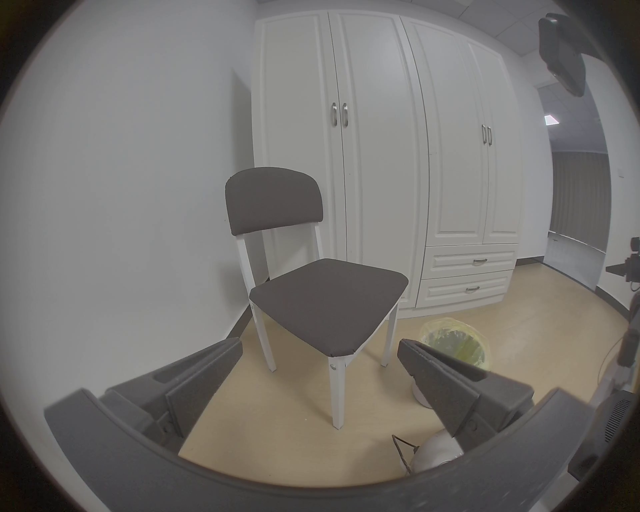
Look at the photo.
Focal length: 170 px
> What's the distance to the spot at 453,193 from the camera position? [cm] Answer in JSON.
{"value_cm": 68.3}
> Which of these two is further from the camera: the spot at 367,323, the spot at 440,184? Answer in JSON.
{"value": "spot at 440,184"}
> distance from camera to the spot at 243,118? [cm] Answer in JSON.
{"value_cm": 95.4}
> i need the depth for the spot at 258,246
[cm] Answer in JSON.
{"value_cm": 118.3}
